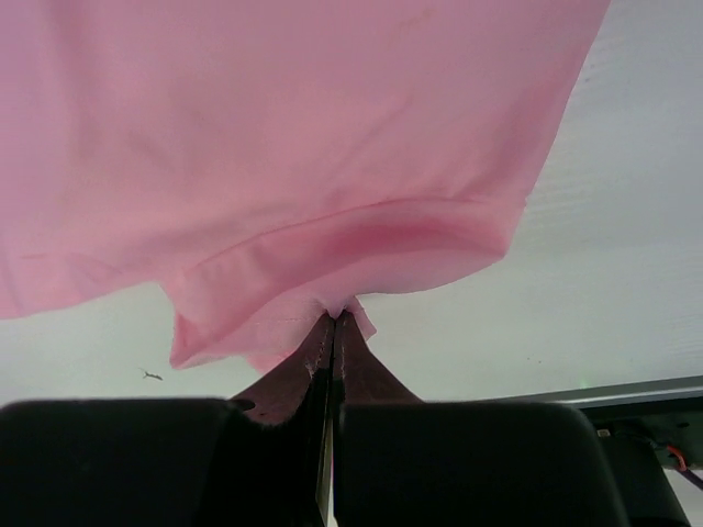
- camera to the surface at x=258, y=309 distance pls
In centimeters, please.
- Depth: 22.5 centimeters.
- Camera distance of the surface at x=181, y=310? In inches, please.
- Its depth is about 9.3 inches.
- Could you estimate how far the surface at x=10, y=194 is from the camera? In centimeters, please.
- The depth is 19.2 centimeters.
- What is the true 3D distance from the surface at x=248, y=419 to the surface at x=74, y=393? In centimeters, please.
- About 32.7 centimeters, straight-line.
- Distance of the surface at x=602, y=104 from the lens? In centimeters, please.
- Somewhere near 16.2 centimeters.
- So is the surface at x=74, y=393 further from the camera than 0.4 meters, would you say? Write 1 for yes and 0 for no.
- 0
